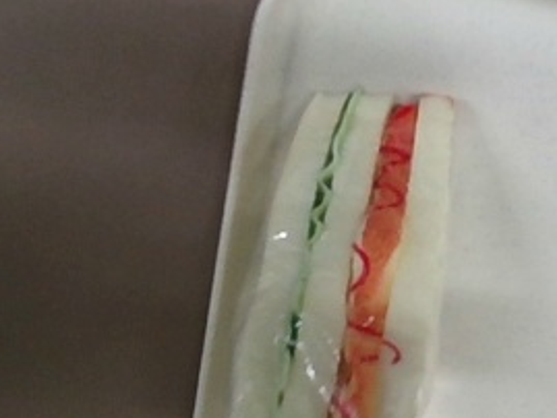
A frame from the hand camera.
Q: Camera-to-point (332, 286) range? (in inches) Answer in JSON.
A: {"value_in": 8.8}
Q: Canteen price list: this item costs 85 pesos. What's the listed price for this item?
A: 85 pesos
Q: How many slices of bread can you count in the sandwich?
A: There are three slices of bread.
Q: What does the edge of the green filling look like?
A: It's wavy, with a zigzag ruffled edge.
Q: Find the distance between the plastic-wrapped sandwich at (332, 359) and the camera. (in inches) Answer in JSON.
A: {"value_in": 8.4}
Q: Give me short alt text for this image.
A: Wrapped sandwich in a white tray
